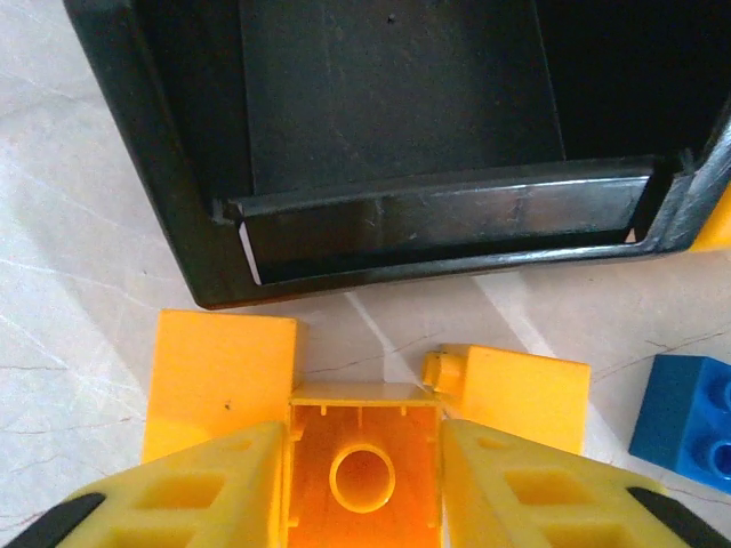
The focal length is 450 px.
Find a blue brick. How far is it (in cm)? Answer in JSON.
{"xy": [683, 421], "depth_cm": 11.6}
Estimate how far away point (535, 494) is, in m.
0.071
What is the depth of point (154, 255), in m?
0.135
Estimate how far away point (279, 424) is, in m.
0.087
